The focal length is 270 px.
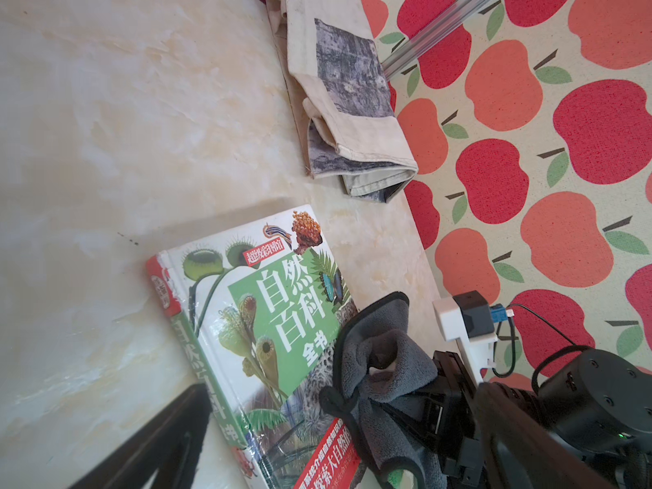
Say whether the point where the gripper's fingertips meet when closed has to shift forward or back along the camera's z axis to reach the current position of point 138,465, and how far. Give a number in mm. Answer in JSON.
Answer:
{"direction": "back", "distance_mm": 30}

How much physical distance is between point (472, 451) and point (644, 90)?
65.5cm

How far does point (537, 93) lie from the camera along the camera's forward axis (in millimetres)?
546

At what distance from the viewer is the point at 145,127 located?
0.24m

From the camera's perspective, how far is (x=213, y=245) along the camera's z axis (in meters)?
0.22

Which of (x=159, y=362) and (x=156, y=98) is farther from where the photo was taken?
(x=156, y=98)

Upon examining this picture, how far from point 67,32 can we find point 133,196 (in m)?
0.13

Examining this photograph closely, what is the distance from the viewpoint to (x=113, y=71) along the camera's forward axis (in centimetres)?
23.4

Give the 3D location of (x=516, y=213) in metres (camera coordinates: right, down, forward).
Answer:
(0.430, -0.065, 0.587)

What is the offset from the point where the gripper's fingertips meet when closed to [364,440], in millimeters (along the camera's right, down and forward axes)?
(31, 123, 162)

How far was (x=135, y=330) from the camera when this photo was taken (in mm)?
193

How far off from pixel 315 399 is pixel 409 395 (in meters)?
0.09

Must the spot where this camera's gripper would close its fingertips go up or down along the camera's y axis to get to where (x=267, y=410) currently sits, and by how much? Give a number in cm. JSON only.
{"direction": "down", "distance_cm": 7.0}

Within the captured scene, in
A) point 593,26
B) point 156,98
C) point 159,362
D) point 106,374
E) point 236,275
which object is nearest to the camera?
point 106,374

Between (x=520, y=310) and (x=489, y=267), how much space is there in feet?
0.36

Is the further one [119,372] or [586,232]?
[586,232]

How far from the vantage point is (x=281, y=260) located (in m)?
0.27

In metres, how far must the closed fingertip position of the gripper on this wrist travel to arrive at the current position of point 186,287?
0.15

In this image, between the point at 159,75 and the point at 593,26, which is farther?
the point at 593,26

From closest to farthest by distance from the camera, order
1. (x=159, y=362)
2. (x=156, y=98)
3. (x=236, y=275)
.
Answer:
(x=159, y=362) < (x=236, y=275) < (x=156, y=98)

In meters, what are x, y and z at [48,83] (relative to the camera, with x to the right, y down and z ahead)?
(-0.191, -0.105, 0.199)

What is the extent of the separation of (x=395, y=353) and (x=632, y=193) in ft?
1.86

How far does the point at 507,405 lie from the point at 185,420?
0.10 metres

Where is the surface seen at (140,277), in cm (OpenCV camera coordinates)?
(-13.2, 2.2, 20.5)

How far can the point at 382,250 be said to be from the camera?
49.0 cm

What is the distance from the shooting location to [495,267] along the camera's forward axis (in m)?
0.62

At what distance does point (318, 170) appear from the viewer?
38.0cm
